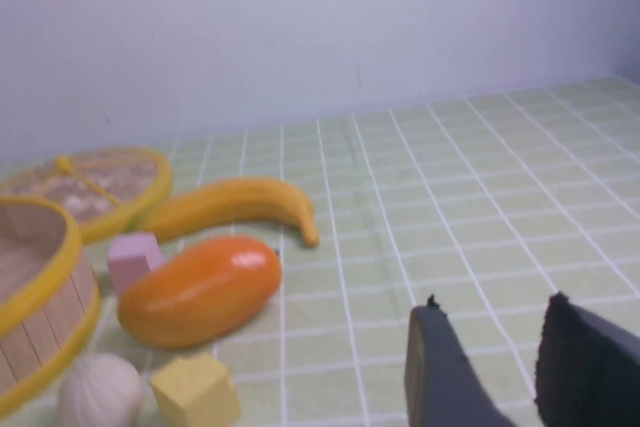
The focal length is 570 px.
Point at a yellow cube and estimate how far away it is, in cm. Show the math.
Location: (192, 383)
Edge pixels: (158, 407), (231, 381)
Span in pixels = sqrt((231 - 158)**2 + (407 - 381)**2) = 77 px
Real span ~ 4.6 cm
Distance from the camera = focal length * real span / span in pixels = 570 * 4.6 / 77 = 34.1 cm
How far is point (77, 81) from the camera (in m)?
0.75
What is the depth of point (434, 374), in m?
0.09
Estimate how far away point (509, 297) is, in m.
0.39
